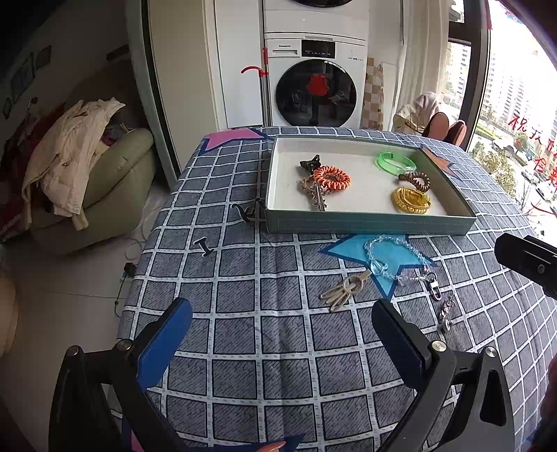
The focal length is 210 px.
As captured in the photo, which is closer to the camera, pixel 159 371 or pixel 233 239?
pixel 159 371

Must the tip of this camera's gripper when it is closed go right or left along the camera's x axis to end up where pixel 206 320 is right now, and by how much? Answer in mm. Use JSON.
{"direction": "left", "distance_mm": 67}

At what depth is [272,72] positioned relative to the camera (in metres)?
0.938

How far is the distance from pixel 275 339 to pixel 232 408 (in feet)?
0.231

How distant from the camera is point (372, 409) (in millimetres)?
116

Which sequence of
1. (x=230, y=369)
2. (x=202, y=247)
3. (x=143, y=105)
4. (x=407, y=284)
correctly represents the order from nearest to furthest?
(x=230, y=369) < (x=407, y=284) < (x=202, y=247) < (x=143, y=105)

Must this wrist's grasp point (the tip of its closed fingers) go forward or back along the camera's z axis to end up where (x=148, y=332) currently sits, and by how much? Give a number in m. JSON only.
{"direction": "back", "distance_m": 0.060}

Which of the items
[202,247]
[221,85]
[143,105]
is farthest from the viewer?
[221,85]

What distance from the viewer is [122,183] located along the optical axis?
697 mm

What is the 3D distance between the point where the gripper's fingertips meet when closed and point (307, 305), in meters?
0.064

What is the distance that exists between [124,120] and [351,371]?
1.315m

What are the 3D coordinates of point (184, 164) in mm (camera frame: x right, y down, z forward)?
(-530, -400, 1047)

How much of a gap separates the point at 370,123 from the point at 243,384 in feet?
5.145

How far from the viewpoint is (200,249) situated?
23.4cm

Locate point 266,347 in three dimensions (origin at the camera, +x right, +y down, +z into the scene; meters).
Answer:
(-0.012, 0.090, 0.159)

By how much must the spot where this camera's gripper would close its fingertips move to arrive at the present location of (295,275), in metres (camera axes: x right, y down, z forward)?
(0.014, 0.001, 0.071)

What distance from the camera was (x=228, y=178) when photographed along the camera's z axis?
32.9 centimetres

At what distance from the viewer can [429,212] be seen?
25.7 centimetres

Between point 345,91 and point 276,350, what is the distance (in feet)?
4.493

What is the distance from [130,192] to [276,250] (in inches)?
33.56

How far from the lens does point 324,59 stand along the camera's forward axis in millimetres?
880

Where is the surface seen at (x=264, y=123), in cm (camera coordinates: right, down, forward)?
(-8.9, -60.0, 101.3)

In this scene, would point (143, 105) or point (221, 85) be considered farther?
point (221, 85)

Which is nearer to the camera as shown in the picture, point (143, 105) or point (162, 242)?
point (162, 242)

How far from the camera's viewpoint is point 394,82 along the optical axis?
1.071 m

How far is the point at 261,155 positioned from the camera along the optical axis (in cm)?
37.2

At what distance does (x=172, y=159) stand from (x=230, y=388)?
117.0 centimetres
